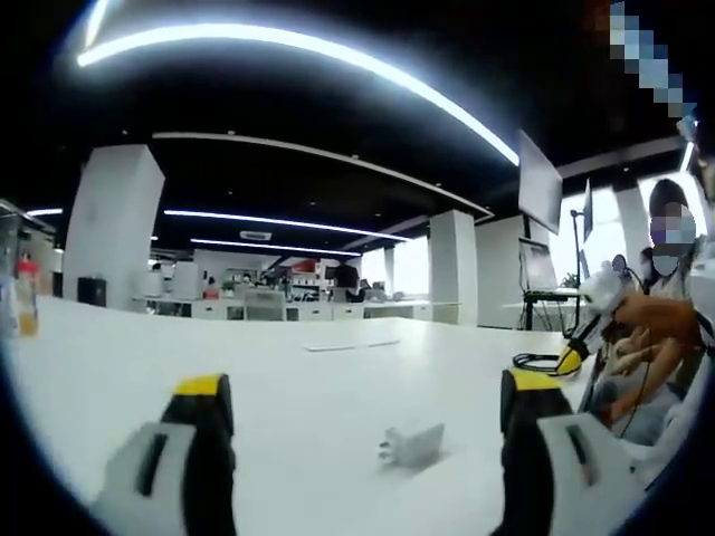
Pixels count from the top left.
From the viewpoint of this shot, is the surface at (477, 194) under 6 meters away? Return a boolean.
True
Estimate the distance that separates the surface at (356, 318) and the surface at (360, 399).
2.59 meters
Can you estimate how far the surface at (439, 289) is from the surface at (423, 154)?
2.96 meters
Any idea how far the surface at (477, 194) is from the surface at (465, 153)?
1.45 meters
